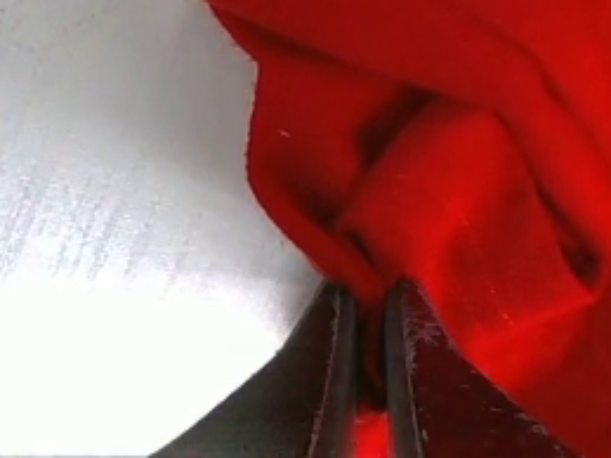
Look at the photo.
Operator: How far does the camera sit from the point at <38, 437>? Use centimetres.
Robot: 16 cm.
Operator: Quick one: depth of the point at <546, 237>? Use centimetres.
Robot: 15 cm.
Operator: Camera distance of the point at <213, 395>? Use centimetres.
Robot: 17 cm.
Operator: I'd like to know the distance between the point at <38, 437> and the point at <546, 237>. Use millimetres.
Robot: 93 mm.
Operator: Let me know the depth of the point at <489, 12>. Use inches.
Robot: 5 in.
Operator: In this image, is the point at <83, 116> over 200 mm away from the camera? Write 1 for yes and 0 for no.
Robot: 0
